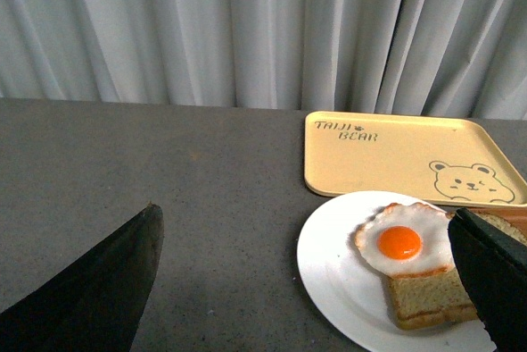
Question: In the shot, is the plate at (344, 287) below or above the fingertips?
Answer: below

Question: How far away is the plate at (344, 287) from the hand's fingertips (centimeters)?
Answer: 28.8 centimeters

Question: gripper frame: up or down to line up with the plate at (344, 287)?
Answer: down

